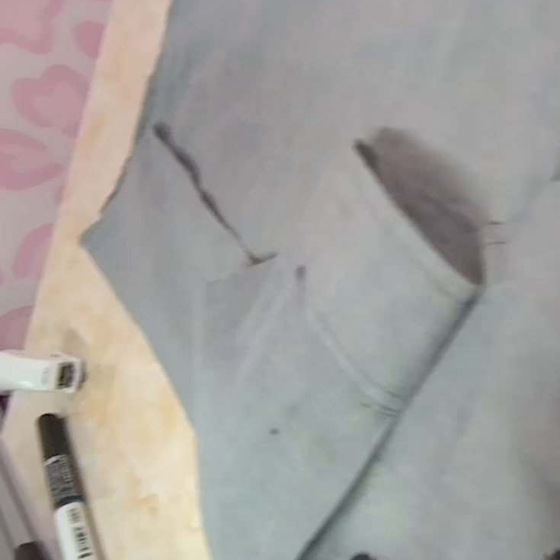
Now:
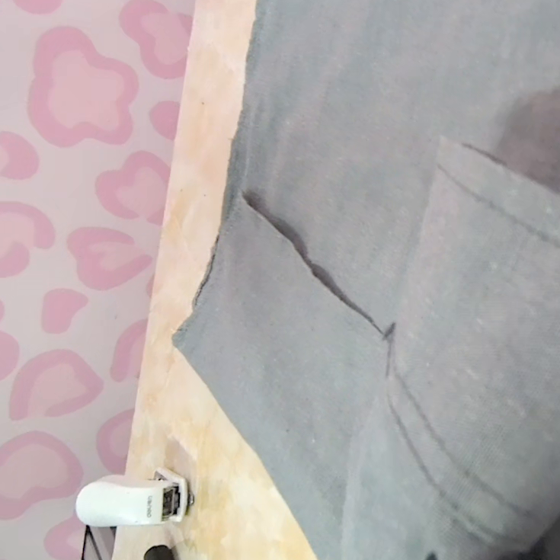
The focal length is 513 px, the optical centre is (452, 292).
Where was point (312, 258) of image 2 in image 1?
[202, 187]
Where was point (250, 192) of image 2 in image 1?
[159, 125]
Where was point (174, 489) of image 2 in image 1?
[70, 365]
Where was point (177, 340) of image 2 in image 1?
[82, 241]
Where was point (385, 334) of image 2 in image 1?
[251, 253]
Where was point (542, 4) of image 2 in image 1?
[366, 39]
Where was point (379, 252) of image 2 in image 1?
[249, 189]
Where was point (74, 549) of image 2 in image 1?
out of view
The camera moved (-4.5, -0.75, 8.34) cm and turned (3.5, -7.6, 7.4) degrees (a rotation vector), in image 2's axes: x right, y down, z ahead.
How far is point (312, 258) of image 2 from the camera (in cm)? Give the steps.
Match in image 1: (202, 187)
Lens distortion: small, but non-square pixels can throw off triangulation
Estimated depth ≈ 22.3 cm
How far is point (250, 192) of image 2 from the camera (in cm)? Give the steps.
Match in image 1: (159, 125)
Lens distortion: small, but non-square pixels can throw off triangulation
Estimated depth ≈ 27.5 cm
